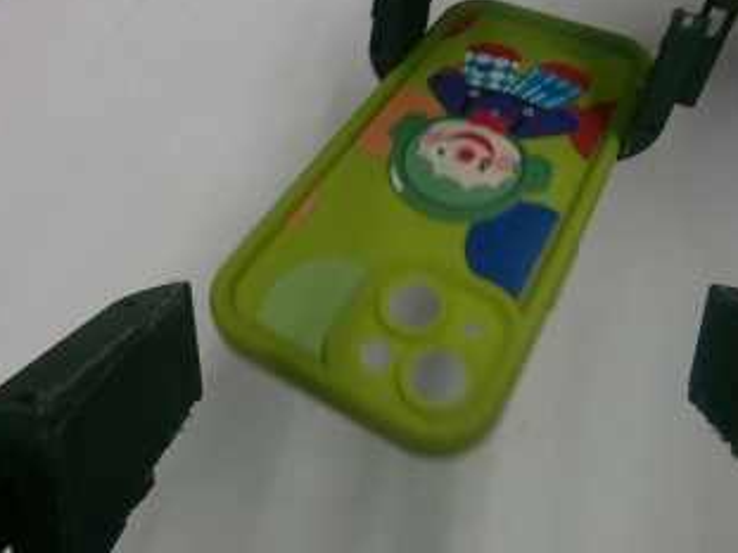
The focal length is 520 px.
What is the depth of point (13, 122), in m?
0.285
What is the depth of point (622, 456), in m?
0.190
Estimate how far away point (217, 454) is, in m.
0.194
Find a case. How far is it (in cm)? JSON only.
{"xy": [418, 255], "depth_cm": 12.8}
